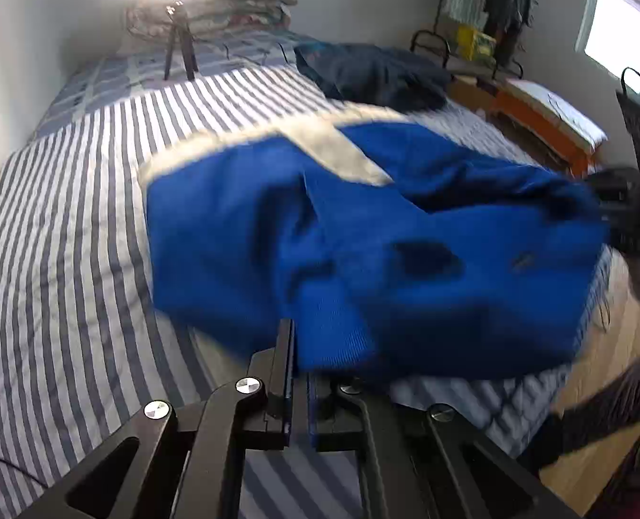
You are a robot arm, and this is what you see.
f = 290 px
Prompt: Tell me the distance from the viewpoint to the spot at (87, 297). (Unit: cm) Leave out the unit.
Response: 19.2

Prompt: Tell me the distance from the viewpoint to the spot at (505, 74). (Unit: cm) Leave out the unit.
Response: 198.9

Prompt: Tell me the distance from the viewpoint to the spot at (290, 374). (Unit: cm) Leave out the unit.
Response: 8.2

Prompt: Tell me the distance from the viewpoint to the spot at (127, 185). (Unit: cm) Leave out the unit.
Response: 27.5

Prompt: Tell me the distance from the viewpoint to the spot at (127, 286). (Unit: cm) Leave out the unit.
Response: 20.6

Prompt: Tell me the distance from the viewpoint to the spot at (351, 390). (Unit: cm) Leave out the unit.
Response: 7.7

